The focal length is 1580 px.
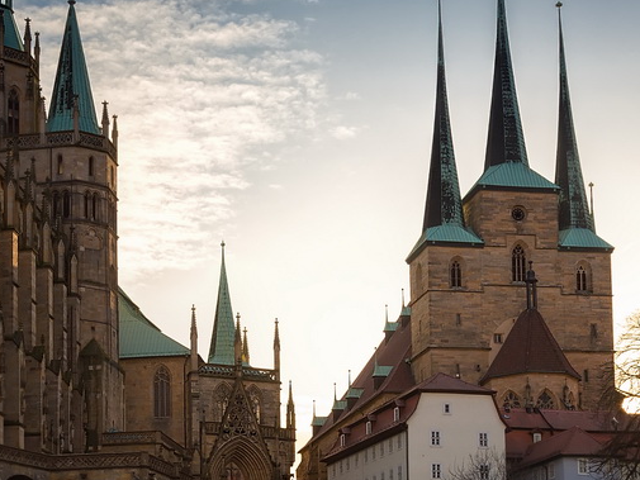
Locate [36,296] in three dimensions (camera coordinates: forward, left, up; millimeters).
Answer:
(72929, 13216, -2654)

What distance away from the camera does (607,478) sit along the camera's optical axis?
75.1 metres

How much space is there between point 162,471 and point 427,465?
1891 centimetres

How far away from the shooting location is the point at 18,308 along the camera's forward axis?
67798mm

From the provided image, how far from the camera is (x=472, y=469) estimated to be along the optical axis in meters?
78.3

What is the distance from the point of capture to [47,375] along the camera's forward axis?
70.0 meters

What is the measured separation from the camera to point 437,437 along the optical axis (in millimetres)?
79177

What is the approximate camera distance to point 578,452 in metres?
78.2

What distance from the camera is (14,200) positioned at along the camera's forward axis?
6993cm

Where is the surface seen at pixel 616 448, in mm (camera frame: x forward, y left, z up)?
(62235, -11595, -8194)

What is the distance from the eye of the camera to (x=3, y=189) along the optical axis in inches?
2694

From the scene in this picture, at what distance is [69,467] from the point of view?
6231 centimetres

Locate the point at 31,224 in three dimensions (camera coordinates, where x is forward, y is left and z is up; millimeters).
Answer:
(73481, 13545, 715)
